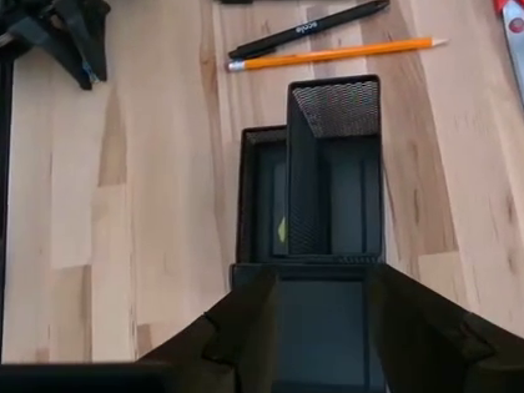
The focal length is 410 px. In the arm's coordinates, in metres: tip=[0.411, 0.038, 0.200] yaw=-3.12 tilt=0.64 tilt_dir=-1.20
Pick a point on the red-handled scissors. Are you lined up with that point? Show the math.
Red-handled scissors: pixel (510, 5)
Going straight down, the gripper lands at: (372, 298)
Error right in the image ≈ 0.116 m
Error up in the image ≈ 0.223 m
Image right, in the arm's axes = (cos(yaw), sin(yaw)) = (cos(-3.12), sin(-3.12)) = (-1.000, -0.022)
Image up, in the arm's axes = (-sin(yaw), cos(yaw)) = (0.022, -1.000)
Move = error right × image right + error up × image up = 0.116 × (-1.000, -0.022) + 0.223 × (0.022, -1.000) = (-0.111, -0.226) m
New position = tip + move = (0.411, 0.038) + (-0.111, -0.226) = (0.300, -0.188) m
Distance to move = √((-0.111)² + (-0.226)²) = 0.252 m
Lined up (within 0.02 m)? 0.252 ≥ 0.02, so no
